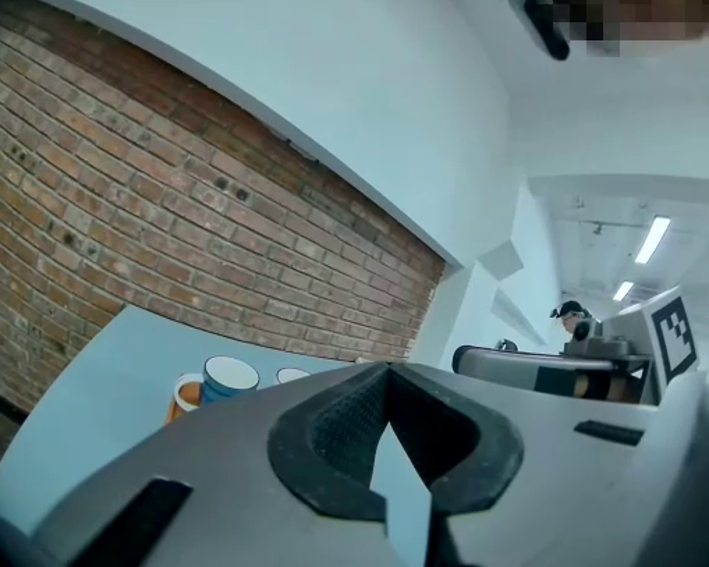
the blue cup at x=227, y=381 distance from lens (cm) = 24.0
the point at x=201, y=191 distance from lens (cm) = 52.2
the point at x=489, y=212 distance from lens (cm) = 101.9
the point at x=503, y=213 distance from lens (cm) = 94.5
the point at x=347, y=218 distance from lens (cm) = 78.5
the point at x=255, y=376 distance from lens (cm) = 27.7
